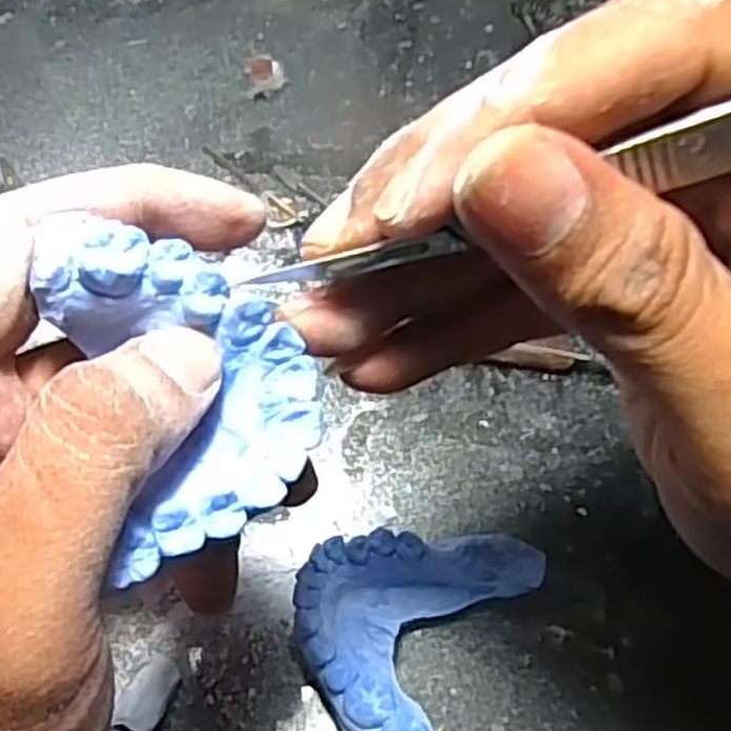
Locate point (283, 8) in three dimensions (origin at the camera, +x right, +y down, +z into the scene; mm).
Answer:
(-42, -166, 394)

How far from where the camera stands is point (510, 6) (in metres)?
0.397

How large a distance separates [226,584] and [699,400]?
93mm

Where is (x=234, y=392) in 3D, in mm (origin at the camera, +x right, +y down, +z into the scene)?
(-26, 5, 152)

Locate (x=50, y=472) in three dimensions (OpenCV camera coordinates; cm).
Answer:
(-4.7, 1.6, 11.4)

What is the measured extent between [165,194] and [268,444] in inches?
2.04

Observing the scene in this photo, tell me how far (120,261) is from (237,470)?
4.2cm

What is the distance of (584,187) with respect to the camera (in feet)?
0.402

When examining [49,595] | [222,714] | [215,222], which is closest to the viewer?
[49,595]

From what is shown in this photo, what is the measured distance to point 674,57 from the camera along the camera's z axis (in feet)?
0.396

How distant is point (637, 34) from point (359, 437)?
0.549 feet

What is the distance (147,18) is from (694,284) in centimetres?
33.5

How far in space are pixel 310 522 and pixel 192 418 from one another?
122 millimetres

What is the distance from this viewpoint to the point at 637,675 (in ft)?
0.775

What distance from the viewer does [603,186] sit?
124 millimetres

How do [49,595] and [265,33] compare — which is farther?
[265,33]

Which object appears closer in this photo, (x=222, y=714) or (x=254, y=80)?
(x=222, y=714)

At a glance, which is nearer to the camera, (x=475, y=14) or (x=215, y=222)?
(x=215, y=222)

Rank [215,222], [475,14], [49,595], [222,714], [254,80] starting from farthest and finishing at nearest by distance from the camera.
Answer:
[475,14] → [254,80] → [222,714] → [215,222] → [49,595]

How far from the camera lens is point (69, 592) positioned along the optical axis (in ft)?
0.370

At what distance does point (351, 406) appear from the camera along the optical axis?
27.4 cm

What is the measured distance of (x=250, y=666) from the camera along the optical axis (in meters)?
0.224

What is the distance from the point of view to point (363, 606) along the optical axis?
0.749ft
